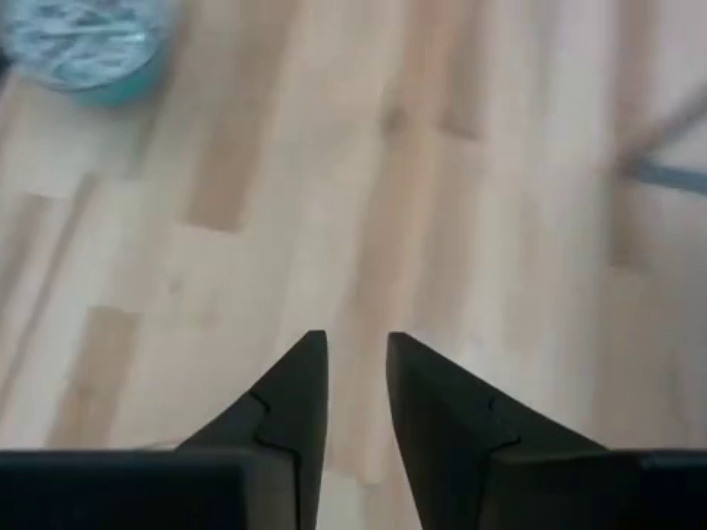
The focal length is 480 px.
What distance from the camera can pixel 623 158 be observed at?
384mm

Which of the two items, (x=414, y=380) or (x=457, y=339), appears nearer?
(x=414, y=380)

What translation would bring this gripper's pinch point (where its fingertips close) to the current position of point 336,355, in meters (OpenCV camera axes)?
(-0.013, 0.043, 0.218)

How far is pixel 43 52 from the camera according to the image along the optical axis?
13.58 inches

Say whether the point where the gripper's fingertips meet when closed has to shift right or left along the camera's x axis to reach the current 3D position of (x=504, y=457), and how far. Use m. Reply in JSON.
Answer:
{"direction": "right", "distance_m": 0.017}

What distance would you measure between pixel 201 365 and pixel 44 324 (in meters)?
0.118

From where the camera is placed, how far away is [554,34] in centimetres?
41.6

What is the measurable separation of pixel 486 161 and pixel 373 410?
0.676 ft

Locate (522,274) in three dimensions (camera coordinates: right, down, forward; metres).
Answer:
(0.119, 0.007, 0.352)

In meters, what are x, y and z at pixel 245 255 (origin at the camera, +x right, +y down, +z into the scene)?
(-0.080, -0.007, 0.344)

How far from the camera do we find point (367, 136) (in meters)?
0.379

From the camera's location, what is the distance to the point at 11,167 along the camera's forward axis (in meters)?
0.354

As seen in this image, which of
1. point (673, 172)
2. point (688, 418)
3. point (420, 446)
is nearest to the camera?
point (420, 446)

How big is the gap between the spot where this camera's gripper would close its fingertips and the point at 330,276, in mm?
235

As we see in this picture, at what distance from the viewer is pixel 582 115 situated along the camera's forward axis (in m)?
0.394

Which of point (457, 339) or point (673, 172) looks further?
point (673, 172)

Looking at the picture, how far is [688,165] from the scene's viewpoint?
0.385 metres

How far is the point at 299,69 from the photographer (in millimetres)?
393

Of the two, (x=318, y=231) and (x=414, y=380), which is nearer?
(x=414, y=380)

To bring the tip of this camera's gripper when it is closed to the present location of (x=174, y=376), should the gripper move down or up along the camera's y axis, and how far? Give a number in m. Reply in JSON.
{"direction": "down", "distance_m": 0.057}

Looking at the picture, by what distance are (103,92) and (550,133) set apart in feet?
1.111

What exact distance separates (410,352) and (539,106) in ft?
1.180

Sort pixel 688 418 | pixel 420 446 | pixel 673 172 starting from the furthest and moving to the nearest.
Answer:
pixel 673 172 → pixel 688 418 → pixel 420 446

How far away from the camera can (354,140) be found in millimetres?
377

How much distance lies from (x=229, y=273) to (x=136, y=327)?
7.5cm

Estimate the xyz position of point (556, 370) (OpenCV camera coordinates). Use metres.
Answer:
(0.136, 0.071, 0.334)
